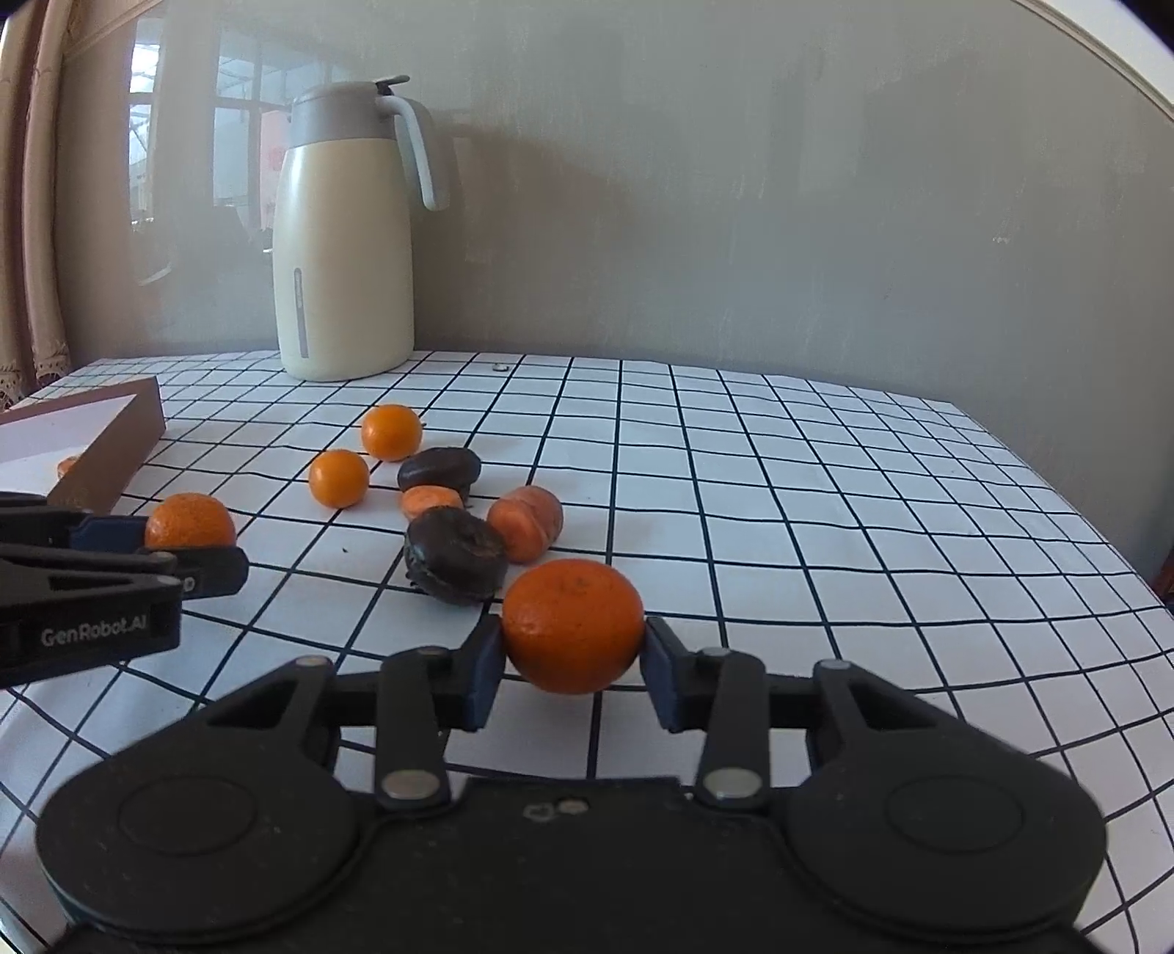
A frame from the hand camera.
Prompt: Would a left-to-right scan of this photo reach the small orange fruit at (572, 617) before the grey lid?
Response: no

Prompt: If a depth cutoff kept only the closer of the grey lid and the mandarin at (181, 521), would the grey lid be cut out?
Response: yes

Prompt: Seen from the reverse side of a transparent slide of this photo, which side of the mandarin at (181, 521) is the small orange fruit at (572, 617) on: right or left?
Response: left

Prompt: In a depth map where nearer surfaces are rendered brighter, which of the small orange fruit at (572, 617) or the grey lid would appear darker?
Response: the grey lid

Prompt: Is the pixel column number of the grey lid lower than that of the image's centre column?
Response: yes

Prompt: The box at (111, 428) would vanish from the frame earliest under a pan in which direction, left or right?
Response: right

